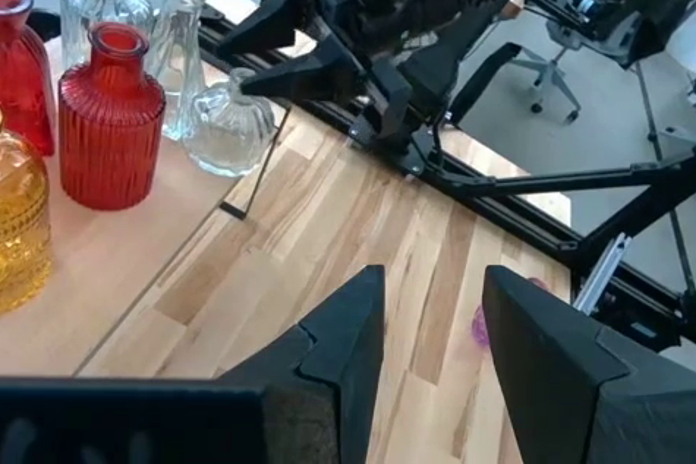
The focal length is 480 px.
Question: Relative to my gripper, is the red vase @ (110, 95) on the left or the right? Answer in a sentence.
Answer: For alignment with the red vase @ (110, 95), the direction of travel is left.

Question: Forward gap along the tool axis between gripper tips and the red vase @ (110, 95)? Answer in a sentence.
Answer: Depth-wise, along the approach, the red vase @ (110, 95) lies in front of the fingers by 7.5 inches.

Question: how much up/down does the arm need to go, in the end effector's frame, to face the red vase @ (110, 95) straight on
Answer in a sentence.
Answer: The gripper-frame vertical offset from the gripper line to the red vase @ (110, 95) comes out to 0.8 inches up.

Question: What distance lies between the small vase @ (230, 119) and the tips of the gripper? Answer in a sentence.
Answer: The distance from the fingertips to the small vase @ (230, 119) is 13.3 inches.

